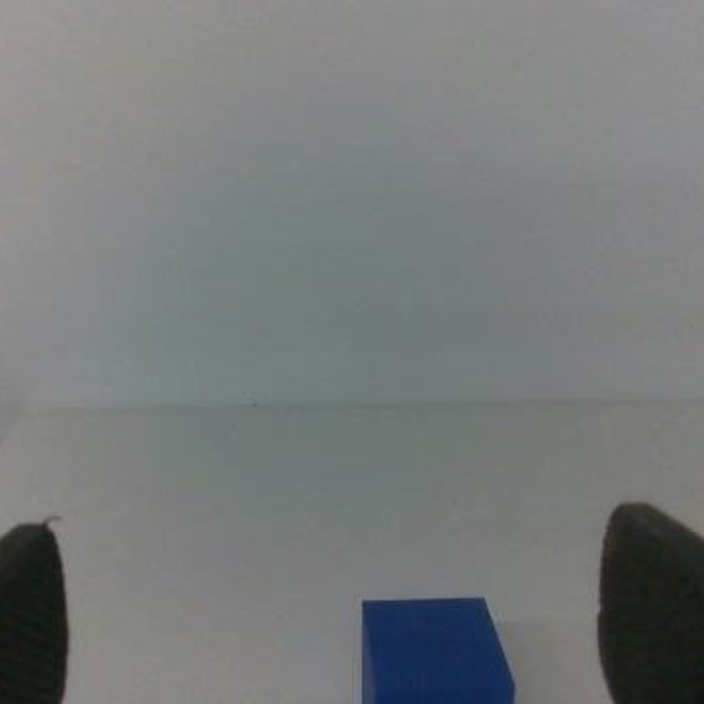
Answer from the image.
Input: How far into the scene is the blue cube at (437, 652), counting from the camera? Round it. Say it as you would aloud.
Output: Thirty-four centimetres
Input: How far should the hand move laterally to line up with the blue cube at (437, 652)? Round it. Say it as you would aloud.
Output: Five centimetres to the right
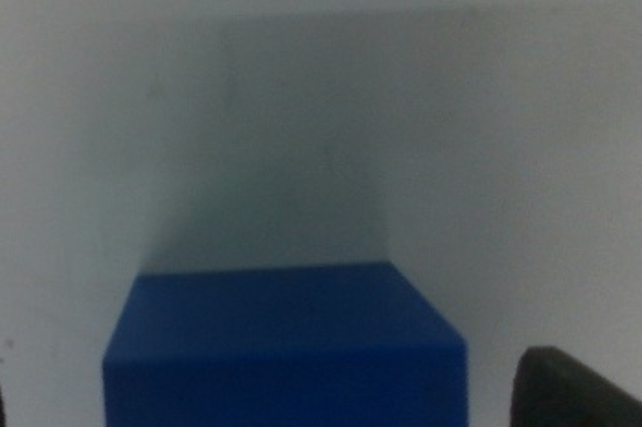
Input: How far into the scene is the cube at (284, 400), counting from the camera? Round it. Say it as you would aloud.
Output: Twelve centimetres
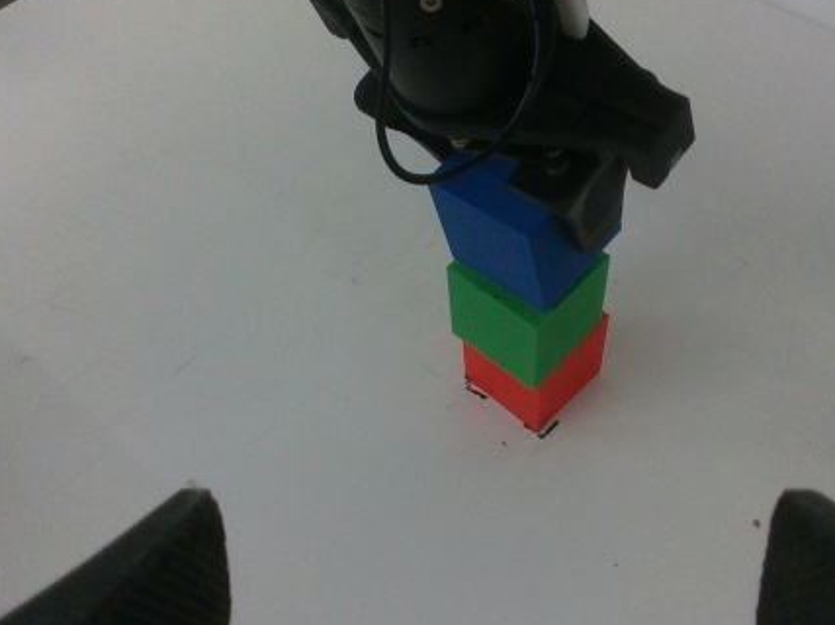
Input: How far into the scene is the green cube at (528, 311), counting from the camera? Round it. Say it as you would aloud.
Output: Thirty-seven centimetres
